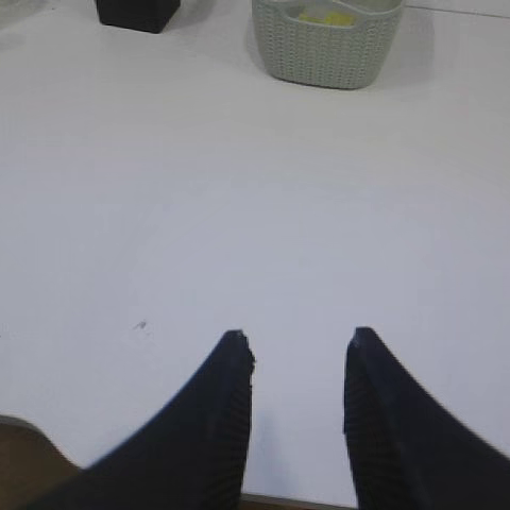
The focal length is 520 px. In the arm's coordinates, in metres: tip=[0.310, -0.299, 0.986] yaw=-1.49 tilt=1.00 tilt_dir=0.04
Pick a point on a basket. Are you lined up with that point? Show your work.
Basket: pixel (325, 44)
Where the gripper would land if lowered vertically: (266, 481)
Offset right in the picture ≈ 0.049 m
Offset up in the picture ≈ 0.382 m
Picture right, in the arm's axes = (cos(yaw), sin(yaw)) = (cos(-1.49), sin(-1.49)) = (0.081, -0.997)
Picture up, in the arm's axes = (-sin(yaw), cos(yaw)) = (0.997, 0.081)
Move = offset right * picture right + offset up * picture up = 0.049 * (0.081, -0.997) + 0.382 * (0.997, 0.081) = (0.385, -0.018) m
New position = tip + move = (0.310, -0.299) + (0.385, -0.018) = (0.695, -0.317) m
Length of the move = sqrt(0.385^2 + (-0.018)^2) = 0.385 m
Lined up (within 0.02 m)? 0.385 >= 0.02, so no
